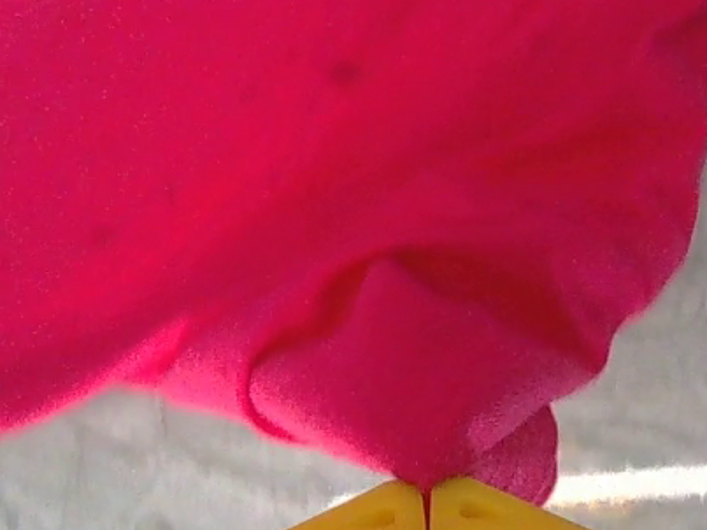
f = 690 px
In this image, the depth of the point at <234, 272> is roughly 0.264 m.
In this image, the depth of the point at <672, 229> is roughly 0.202 m.
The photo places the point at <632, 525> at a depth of 0.239 m.
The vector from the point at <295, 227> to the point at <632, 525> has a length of 0.163 m.
